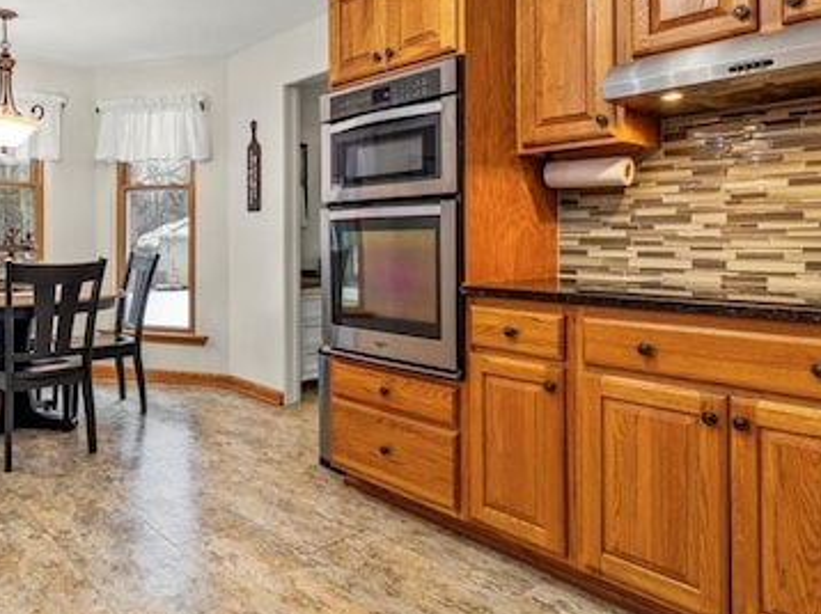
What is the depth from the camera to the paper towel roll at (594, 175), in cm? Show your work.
Edges: (542, 175), (636, 172)
Actual size across the view ≈ 36.2 cm
Size in pixels = √((636 − 542)² + (175 − 172)²) = 94 px
Focal length ≈ 660 px
Depth = focal length × actual size ÷ size in pixels = 660 × 36.2 ÷ 94 = 254.2 cm
